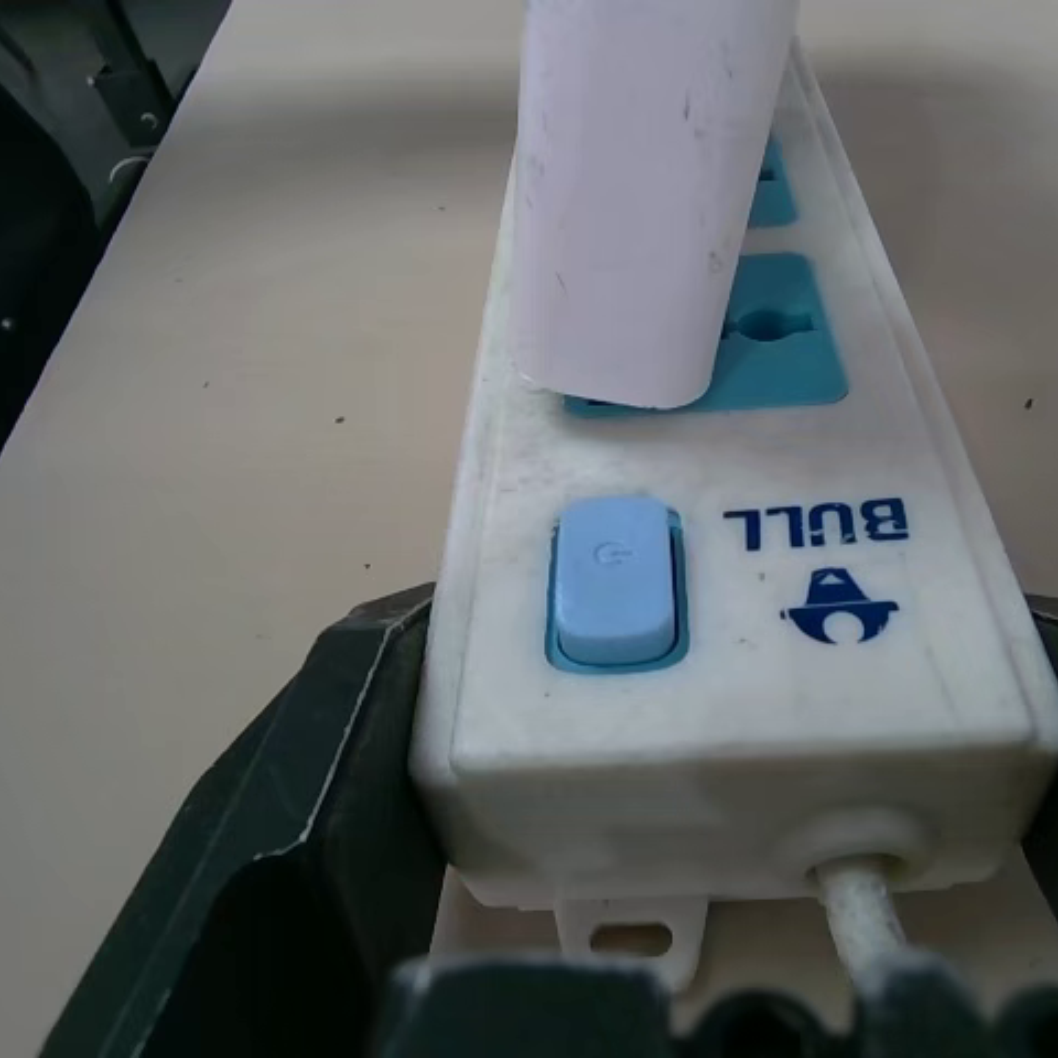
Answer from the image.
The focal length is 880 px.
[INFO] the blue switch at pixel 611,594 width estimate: 1.1 cm
